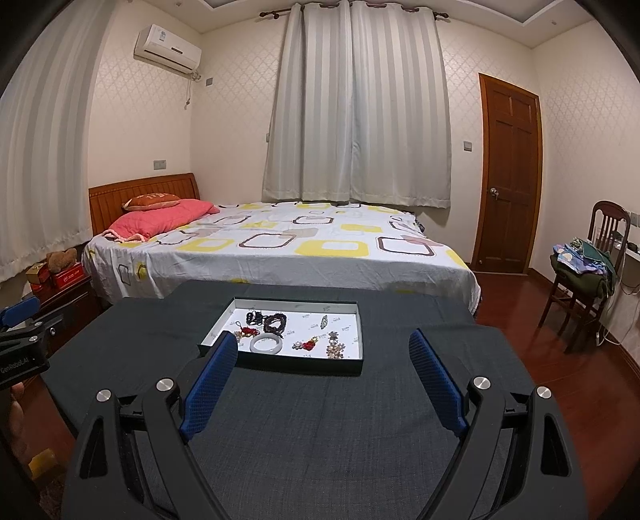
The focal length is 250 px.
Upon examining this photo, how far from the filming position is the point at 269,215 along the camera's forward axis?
5.290 feet

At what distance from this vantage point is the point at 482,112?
1.604m

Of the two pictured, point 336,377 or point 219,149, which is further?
point 219,149

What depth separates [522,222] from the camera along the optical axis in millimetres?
1900

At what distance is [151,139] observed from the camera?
154.1 centimetres

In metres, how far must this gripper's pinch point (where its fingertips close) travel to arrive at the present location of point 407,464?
0.278

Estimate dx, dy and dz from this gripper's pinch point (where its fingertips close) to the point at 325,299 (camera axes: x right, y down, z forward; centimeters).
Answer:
(0.5, 5.2, 58.3)

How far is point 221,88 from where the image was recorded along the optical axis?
1.839 meters

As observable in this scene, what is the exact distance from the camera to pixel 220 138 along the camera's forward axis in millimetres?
2048

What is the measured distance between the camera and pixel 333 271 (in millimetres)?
794

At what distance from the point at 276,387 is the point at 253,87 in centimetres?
250.7

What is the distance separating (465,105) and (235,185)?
236.0 centimetres

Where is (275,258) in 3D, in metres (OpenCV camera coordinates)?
(-0.166, -0.034, 0.825)

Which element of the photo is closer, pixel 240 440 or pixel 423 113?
pixel 240 440

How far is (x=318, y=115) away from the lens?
5.910ft

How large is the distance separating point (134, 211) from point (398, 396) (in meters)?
1.789

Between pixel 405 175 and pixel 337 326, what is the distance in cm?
173.4

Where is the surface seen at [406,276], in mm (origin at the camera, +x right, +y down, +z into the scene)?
(266, 26, 761)

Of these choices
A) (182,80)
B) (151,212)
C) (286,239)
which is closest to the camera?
(286,239)

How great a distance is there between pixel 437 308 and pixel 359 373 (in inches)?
13.68

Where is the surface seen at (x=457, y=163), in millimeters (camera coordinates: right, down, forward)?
(1214, -955, 1833)

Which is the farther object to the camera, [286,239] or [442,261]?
[286,239]

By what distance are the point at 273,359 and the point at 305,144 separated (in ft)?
6.295

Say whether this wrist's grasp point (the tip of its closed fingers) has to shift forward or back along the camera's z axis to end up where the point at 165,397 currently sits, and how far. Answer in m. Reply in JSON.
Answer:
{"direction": "back", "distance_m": 0.067}

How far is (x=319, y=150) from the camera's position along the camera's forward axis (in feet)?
6.275

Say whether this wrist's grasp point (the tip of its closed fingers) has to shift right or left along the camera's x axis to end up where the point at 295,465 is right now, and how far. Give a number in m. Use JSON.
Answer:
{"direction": "left", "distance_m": 0.039}

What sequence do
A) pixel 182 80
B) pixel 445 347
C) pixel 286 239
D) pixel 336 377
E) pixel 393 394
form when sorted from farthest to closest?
1. pixel 182 80
2. pixel 286 239
3. pixel 445 347
4. pixel 336 377
5. pixel 393 394
